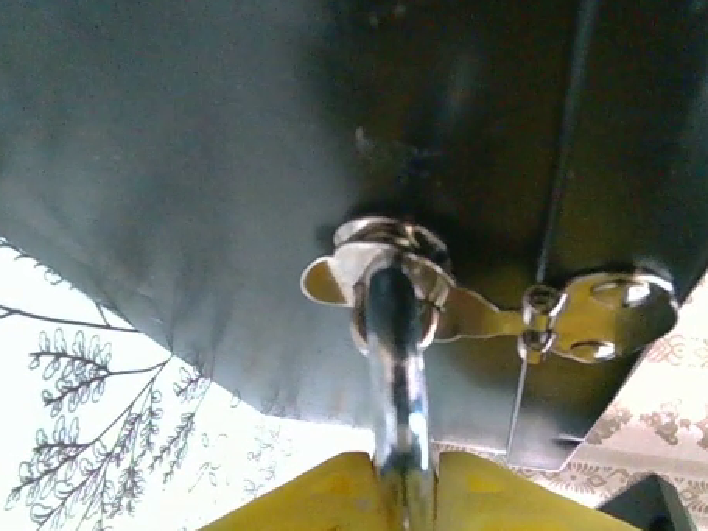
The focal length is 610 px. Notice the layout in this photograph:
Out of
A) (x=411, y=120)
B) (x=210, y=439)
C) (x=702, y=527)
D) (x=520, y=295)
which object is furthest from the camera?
(x=702, y=527)

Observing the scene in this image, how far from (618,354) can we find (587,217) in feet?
0.093

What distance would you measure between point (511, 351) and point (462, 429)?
0.045 m

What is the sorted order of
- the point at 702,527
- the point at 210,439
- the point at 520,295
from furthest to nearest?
1. the point at 702,527
2. the point at 210,439
3. the point at 520,295

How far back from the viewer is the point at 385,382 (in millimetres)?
63

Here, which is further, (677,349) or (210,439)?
(677,349)

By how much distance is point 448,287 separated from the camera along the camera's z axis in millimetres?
72

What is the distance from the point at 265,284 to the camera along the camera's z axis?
89 millimetres

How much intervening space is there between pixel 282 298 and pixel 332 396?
1.89 inches

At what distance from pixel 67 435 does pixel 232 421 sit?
0.204ft

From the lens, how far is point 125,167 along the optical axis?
6.8 cm

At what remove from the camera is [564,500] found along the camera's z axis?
73mm

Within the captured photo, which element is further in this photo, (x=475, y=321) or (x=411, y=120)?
(x=475, y=321)

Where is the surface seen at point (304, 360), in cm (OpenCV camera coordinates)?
(-0.9, 1.8, 11.6)

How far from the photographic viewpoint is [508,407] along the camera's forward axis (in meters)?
0.115

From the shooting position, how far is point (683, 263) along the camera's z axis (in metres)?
0.064

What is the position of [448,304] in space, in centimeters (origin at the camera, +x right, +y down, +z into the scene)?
(1.2, 0.5, 7.5)

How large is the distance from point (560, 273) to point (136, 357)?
83 mm

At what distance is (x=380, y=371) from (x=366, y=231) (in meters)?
0.016

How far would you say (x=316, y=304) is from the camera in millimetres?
92

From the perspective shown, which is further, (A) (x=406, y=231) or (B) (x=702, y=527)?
(B) (x=702, y=527)

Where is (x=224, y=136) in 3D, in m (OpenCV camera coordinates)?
(-0.013, -0.013, 0.061)

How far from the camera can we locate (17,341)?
90 mm
